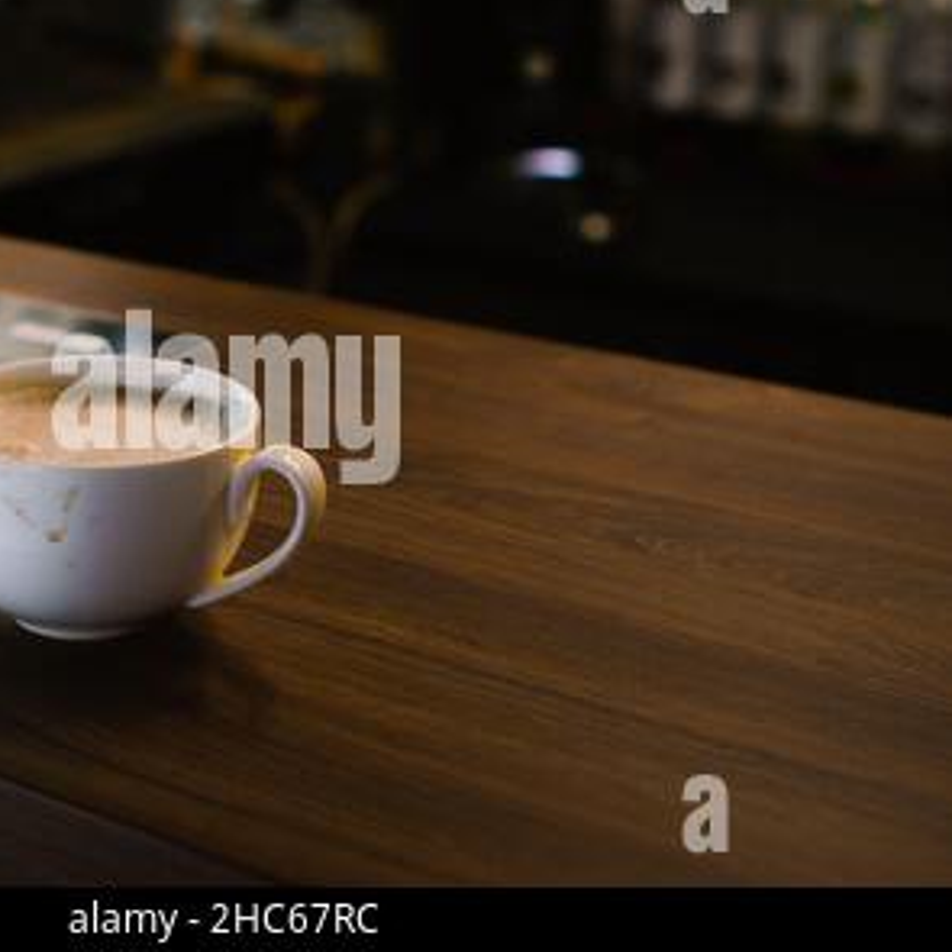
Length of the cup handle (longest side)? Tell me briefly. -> Best guess, 5.5 centimeters.
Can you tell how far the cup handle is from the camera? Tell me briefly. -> Roughly 86.2 centimeters.
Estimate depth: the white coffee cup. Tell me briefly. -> It's 83.3 centimeters away.
